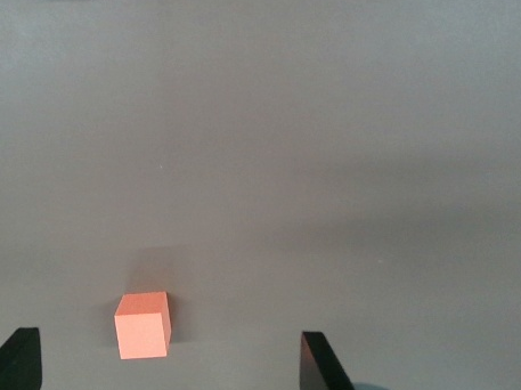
If the picture stays fixed, which way must the frame move to put the orange block at 143,324 in the centre, right or left?
(A) left
(B) right

(A)

Should a rope on the orange block at 143,324 be pulled leftwards to centre it in the frame?
(A) yes
(B) no

(B)

